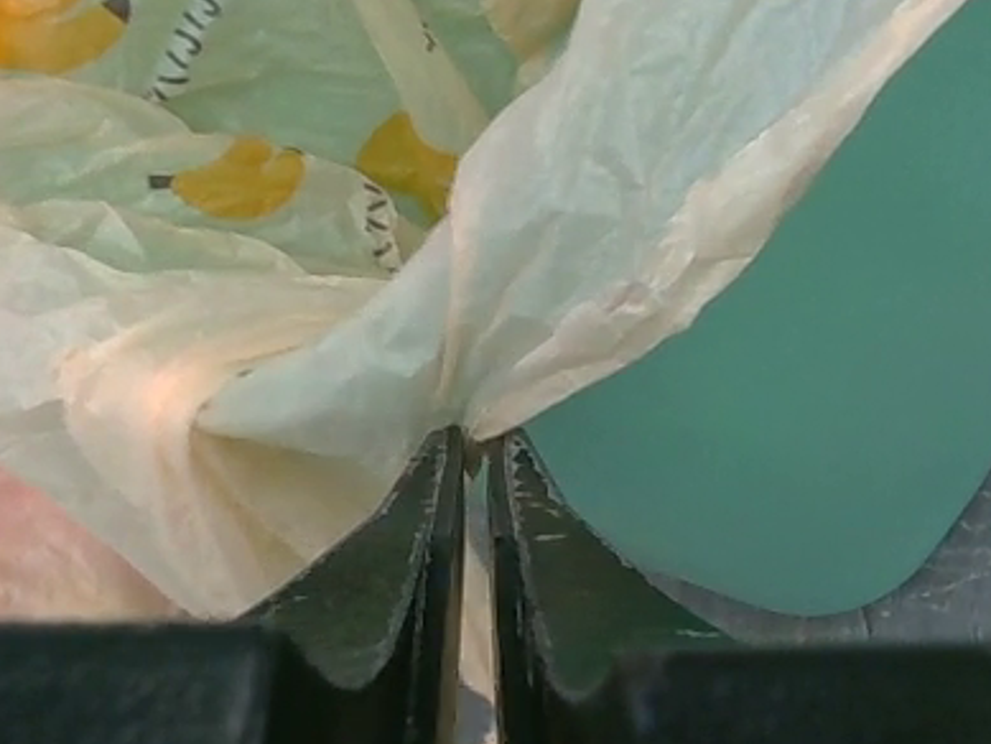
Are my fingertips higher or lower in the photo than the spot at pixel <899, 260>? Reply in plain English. The fingertips are lower in the photo.
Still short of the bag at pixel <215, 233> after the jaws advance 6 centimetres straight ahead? yes
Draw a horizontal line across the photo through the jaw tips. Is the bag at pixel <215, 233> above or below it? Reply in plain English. The bag at pixel <215, 233> appears above the jaw tips in the photo.
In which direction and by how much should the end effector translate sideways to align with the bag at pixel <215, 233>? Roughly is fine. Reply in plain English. For the bag at pixel <215, 233>: 7 centimetres left.
